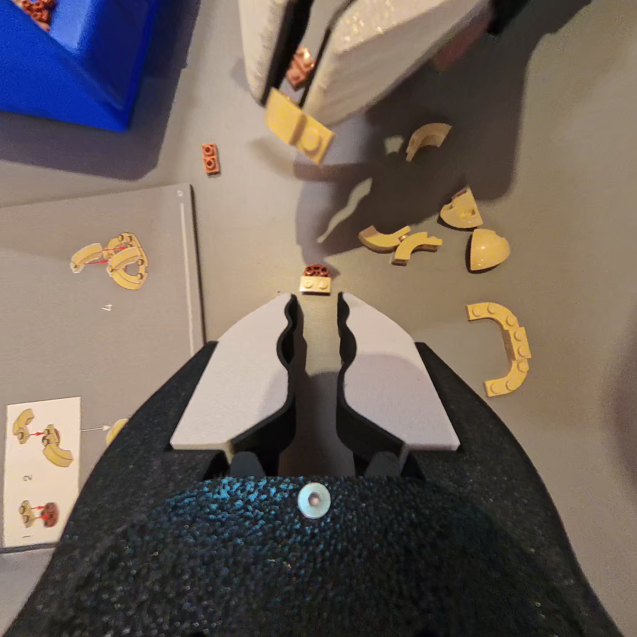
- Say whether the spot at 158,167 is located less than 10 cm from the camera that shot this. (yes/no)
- No.
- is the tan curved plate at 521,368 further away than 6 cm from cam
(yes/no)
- Yes.
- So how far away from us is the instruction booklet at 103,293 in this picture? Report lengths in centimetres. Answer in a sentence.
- The camera is separated from the instruction booklet at 103,293 by 14.8 cm.
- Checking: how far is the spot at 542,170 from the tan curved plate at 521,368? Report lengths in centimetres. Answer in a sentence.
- The estimated distance from the tan curved plate at 521,368 to the spot at 542,170 is 11.2 cm.
